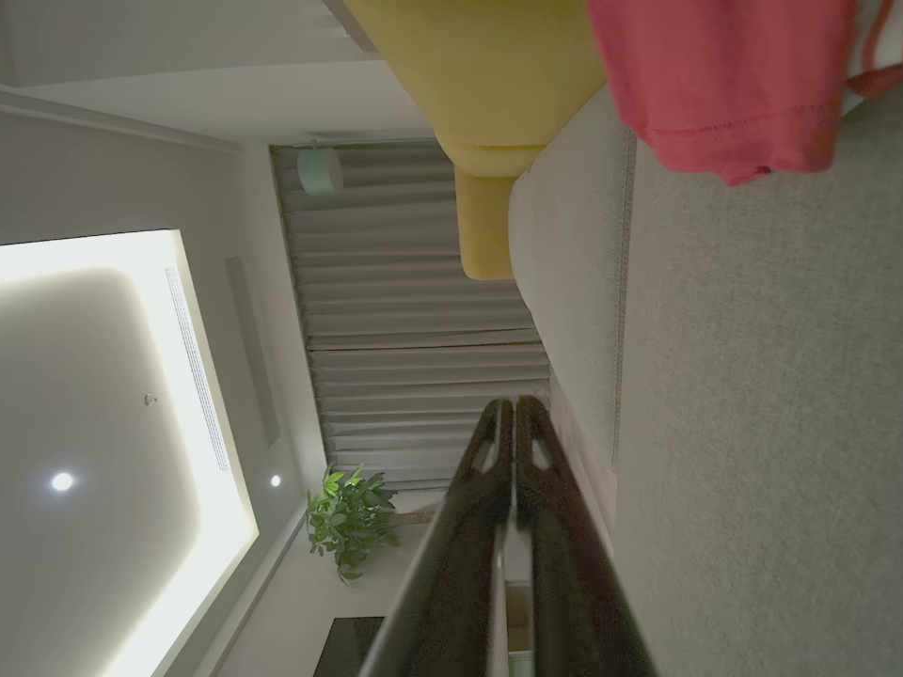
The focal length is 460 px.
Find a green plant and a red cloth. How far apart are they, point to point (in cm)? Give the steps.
Green plant: pixel (347, 513), depth ≈ 330.9 cm
Red cloth: pixel (732, 71), depth ≈ 15.9 cm
Difference in the image plane ≈ 165.5 cm
Depth difference = 330.9 - 15.9 = 315.0 cm
Straight-line distance = sqrt(difference in the image plane^2 + depth difference^2) = sqrt(165.5^2 + 315.0^2) = 355.8 cm
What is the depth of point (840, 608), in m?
0.152
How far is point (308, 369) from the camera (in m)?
3.806
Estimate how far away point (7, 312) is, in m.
1.598
